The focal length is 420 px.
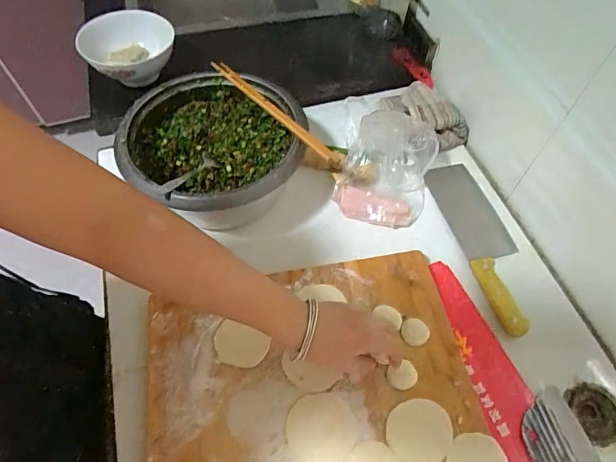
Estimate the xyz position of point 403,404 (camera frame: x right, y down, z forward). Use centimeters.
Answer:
(10.7, 19.5, 46.9)

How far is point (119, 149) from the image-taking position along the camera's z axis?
0.544m

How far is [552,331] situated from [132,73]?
27.81 inches

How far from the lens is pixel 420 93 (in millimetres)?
739

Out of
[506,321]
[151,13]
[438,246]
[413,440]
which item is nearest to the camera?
[413,440]

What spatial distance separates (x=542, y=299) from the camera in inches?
22.27

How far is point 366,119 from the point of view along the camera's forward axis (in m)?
0.603

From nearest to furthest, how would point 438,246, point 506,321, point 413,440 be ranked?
point 413,440 < point 506,321 < point 438,246

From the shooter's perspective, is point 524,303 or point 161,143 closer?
point 524,303

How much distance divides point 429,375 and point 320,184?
32.2 centimetres

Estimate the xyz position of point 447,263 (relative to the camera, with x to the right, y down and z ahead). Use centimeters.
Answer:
(20.0, 4.7, 60.0)

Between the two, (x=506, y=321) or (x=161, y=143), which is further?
(x=161, y=143)

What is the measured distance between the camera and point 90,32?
0.717m

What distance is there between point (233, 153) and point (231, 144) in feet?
0.057

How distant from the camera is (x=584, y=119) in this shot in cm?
49.6

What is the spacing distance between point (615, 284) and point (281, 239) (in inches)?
17.93

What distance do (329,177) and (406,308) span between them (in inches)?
9.65

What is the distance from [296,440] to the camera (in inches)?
17.81

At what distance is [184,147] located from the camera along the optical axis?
0.641 meters

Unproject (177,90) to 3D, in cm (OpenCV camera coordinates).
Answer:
(-20.3, -21.7, 64.7)

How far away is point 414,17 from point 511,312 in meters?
0.546

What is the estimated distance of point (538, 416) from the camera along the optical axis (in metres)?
0.489

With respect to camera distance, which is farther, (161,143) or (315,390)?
(161,143)
